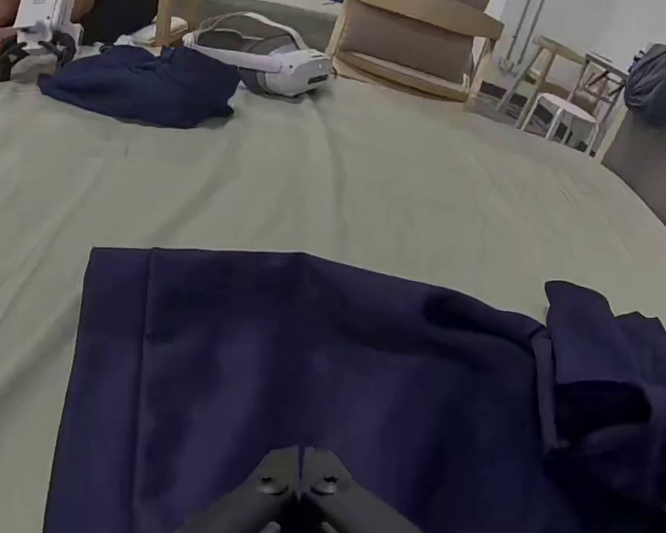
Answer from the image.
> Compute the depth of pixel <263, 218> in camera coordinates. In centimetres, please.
41.3 centimetres
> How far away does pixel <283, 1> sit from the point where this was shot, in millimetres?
1742 millimetres
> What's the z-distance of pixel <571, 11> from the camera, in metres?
2.829 metres
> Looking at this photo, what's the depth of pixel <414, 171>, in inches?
23.1 inches
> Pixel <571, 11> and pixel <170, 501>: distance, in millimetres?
4092 millimetres
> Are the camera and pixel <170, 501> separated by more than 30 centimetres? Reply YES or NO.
NO
